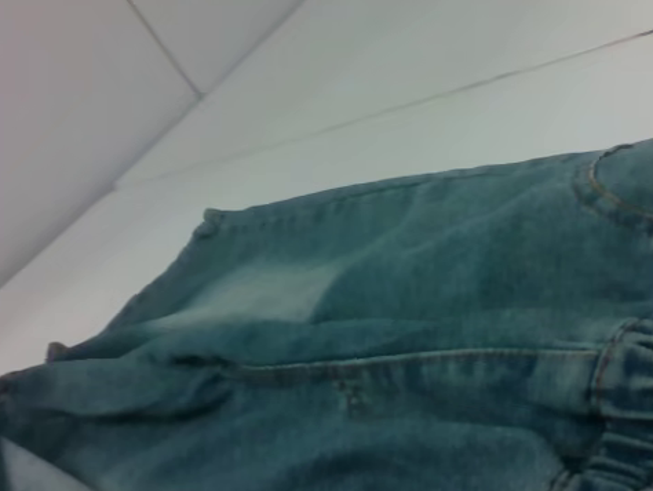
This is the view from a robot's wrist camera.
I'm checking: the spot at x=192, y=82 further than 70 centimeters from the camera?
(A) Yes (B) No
(A) Yes
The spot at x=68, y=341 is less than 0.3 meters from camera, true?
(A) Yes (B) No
(B) No
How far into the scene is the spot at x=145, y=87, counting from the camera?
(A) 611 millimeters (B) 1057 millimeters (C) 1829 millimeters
(B) 1057 millimeters
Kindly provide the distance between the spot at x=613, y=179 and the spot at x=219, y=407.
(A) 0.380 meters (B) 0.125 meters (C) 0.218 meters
(C) 0.218 meters
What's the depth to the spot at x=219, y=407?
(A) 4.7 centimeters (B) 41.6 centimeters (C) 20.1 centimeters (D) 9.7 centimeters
(B) 41.6 centimeters
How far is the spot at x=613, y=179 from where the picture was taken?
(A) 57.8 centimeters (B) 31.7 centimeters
(B) 31.7 centimeters
